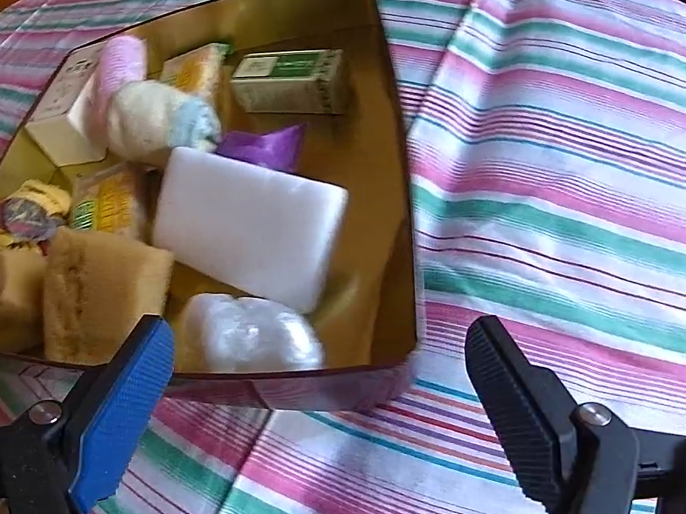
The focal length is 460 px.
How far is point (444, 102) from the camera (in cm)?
27.9
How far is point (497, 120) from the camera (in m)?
0.266
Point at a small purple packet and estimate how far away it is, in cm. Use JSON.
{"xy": [277, 150], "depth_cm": 24.4}
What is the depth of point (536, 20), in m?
0.314
